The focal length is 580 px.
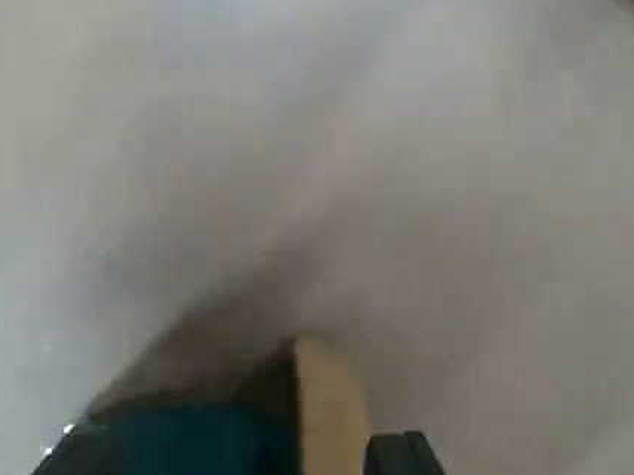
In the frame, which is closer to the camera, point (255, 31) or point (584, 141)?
point (255, 31)

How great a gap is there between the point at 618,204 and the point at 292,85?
180mm

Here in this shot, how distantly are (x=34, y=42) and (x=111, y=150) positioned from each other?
0.056 m

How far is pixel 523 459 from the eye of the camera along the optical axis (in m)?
0.359

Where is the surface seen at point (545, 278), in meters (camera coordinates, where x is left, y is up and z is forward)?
(-0.124, -0.023, 0.317)

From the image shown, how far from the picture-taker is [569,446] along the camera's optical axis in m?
0.359

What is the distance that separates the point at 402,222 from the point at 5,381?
23.3 cm

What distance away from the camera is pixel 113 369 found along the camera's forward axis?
30.7 centimetres

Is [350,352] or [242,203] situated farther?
[350,352]

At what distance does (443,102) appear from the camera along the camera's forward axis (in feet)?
0.916

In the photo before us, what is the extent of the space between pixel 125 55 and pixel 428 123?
145 mm

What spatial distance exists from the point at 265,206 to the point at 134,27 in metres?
0.101

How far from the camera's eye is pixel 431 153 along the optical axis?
0.286m

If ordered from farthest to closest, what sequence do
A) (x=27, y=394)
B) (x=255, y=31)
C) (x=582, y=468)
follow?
(x=582, y=468), (x=27, y=394), (x=255, y=31)

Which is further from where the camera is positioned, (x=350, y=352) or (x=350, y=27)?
(x=350, y=352)

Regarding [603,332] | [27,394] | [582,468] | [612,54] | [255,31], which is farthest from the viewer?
[582,468]

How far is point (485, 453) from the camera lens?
35.4 cm

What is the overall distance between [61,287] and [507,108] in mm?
240

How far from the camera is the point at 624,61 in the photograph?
28.2 cm

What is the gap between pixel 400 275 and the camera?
307mm

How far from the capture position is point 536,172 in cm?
29.6

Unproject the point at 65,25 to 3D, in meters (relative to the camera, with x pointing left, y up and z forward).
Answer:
(0.111, 0.093, 0.249)

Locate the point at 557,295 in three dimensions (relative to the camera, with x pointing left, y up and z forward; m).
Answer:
(-0.132, -0.032, 0.321)
